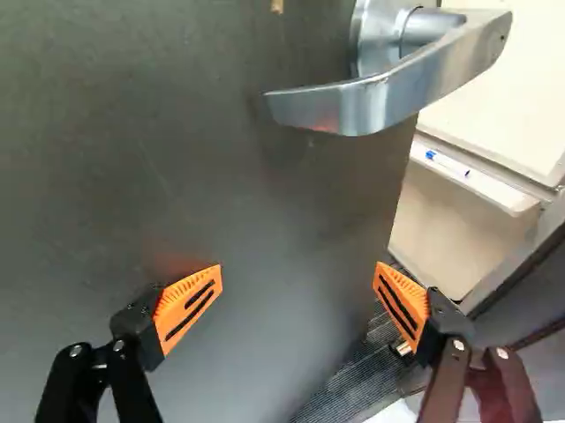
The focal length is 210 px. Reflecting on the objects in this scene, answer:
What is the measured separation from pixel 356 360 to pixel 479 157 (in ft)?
2.722

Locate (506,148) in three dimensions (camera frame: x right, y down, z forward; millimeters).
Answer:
(493, -167, 464)

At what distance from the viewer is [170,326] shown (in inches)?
4.89

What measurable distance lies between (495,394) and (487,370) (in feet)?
0.033

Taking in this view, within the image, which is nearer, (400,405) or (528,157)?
(528,157)

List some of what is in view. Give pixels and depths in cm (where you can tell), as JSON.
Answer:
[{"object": "lever", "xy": [379, 99]}, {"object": "pale ledge", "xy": [476, 181], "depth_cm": 49.4}]

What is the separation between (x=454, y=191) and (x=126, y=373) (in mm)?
925

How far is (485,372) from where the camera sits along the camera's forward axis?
9.6 cm

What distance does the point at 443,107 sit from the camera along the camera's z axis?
1.769ft

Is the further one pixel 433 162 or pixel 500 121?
pixel 433 162

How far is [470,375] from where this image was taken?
99 millimetres

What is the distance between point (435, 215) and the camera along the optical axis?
0.836m

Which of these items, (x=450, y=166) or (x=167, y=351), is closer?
(x=167, y=351)

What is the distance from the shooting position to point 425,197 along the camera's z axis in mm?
853

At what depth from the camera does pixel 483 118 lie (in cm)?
47.4

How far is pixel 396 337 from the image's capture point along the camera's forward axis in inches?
34.37

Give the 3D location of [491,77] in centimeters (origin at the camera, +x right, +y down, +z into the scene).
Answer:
(42.4, -30.5, 42.5)

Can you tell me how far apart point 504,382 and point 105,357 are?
180 mm
